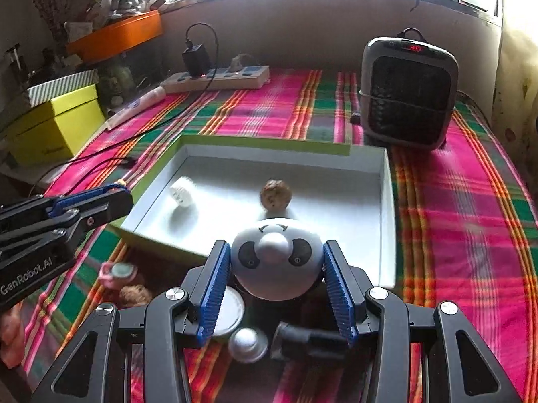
Judging by eye, the white round lid at <231, 310> is fourteen centimetres from the camera.
The width across the white panda-faced ball at <276, 256> works out to four centimetres.
